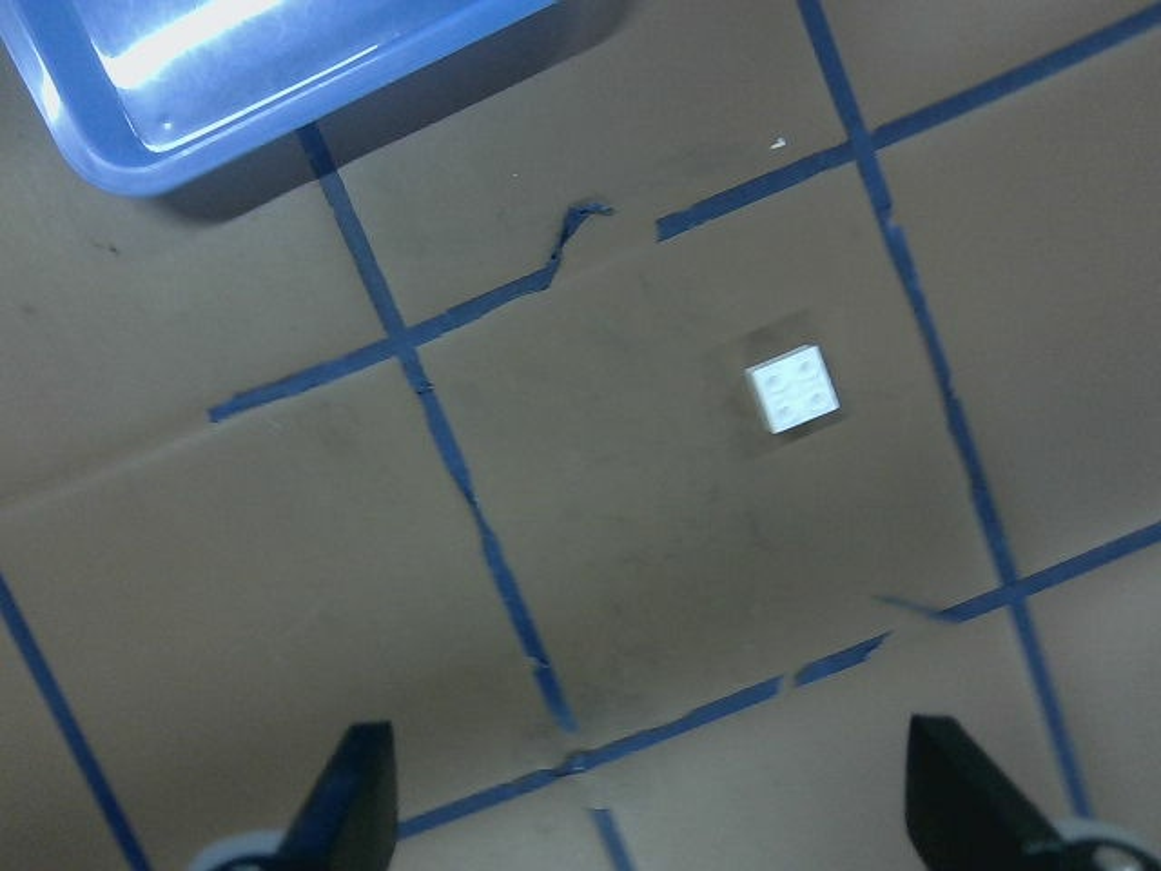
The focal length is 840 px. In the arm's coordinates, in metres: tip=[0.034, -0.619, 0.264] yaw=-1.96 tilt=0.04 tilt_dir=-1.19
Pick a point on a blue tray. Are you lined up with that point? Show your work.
Blue tray: pixel (155, 91)
Spot straight below the gripper: (595, 507)
Offset right in the picture ~ -0.202 m
Offset up in the picture ~ 0.203 m
Picture right, in the arm's axes = (cos(yaw), sin(yaw)) = (cos(-1.96), sin(-1.96)) = (-0.379, -0.925)
Picture up, in the arm's axes = (-sin(yaw), cos(yaw)) = (0.925, -0.379)
Move = offset right * picture right + offset up * picture up = -0.202 * (-0.379, -0.925) + 0.203 * (0.925, -0.379) = (0.264, 0.110) m
New position = tip + move = (0.034, -0.619) + (0.264, 0.110) = (0.298, -0.509) m
Length of the move = sqrt(0.264**2 + 0.110**2) = 0.286 m
Lined up (within 0.02 m)? 0.286 >= 0.02, so no
